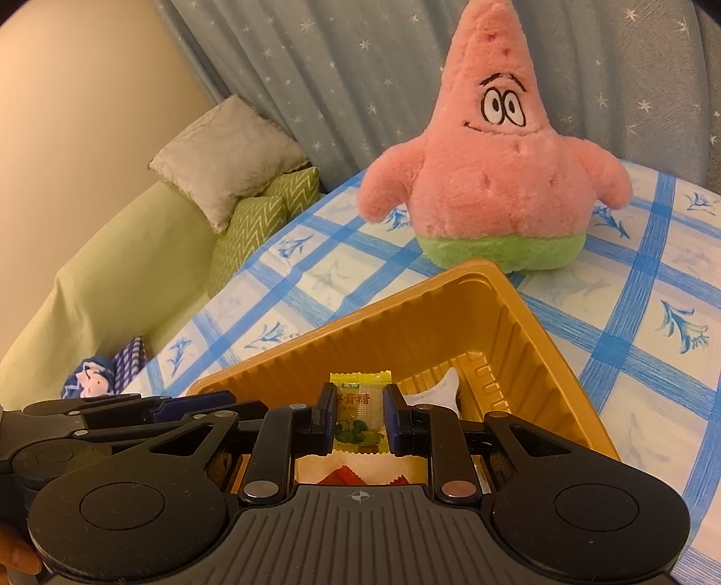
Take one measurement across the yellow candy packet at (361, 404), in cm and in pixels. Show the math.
True span ≈ 3.4 cm
Edge pixels: (360, 372), (364, 453)
Span in pixels = sqrt((364 - 360)^2 + (453 - 372)^2) = 81 px
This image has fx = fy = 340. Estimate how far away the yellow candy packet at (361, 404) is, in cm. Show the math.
Distance from the camera = focal length * true span / span in pixels = 340 * 3.4 / 81 = 14.3 cm
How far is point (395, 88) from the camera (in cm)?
61.7
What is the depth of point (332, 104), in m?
0.796
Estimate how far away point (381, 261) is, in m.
0.382
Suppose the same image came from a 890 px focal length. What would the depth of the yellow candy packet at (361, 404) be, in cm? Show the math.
Distance from the camera = focal length * true span / span in pixels = 890 * 3.4 / 81 = 37.4 cm
